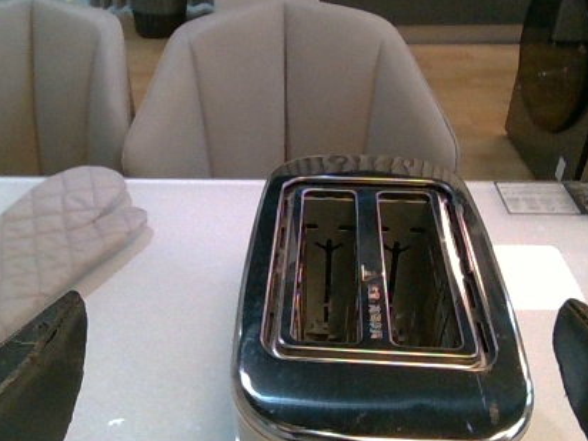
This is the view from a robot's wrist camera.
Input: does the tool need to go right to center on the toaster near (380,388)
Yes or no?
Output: Yes.
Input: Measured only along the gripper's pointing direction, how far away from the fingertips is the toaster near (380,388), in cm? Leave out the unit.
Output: 11.1
